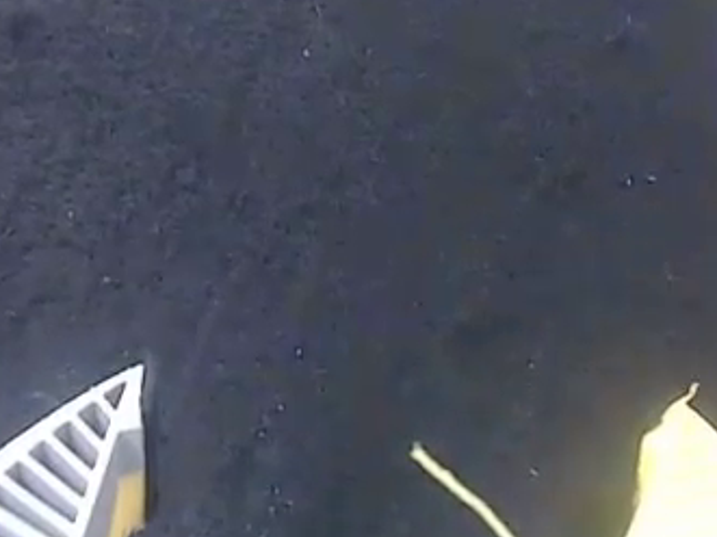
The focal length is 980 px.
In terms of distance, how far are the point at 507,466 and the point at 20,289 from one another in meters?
0.104

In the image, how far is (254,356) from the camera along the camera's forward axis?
20.0 cm

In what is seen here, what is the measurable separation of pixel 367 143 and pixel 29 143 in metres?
0.076

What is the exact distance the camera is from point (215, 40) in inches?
9.00

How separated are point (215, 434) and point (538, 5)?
13.4 cm

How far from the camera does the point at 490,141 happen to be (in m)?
0.231

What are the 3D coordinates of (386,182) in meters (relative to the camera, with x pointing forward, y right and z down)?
(0.222, 0.006, -0.019)

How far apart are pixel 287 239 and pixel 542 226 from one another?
0.058 metres

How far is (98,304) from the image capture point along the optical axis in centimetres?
19.8

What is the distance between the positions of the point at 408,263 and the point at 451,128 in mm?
37

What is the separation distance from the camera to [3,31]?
0.717ft

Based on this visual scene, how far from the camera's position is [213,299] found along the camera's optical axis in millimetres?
203

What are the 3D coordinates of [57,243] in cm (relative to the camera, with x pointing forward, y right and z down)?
(20.2, -6.3, -0.5)

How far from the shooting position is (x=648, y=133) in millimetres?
240

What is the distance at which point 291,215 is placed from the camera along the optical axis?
21.5cm

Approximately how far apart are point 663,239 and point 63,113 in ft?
0.450

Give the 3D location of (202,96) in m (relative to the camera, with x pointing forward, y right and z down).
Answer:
(0.222, -0.036, -0.040)

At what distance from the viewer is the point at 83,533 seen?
0.327 feet
